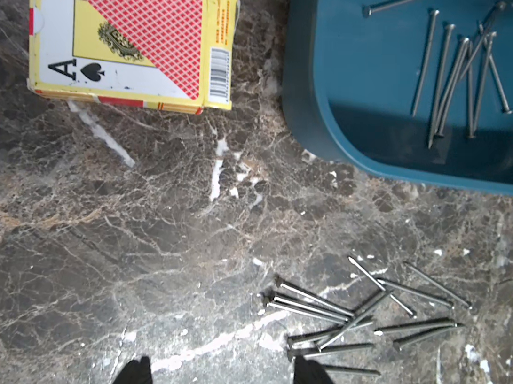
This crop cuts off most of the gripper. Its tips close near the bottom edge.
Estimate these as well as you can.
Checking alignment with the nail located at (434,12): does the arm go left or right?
right

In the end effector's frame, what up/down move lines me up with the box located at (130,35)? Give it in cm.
up by 8 cm

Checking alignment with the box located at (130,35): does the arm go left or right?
left

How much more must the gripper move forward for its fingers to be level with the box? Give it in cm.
13 cm

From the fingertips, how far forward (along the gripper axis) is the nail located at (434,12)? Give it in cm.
21 cm

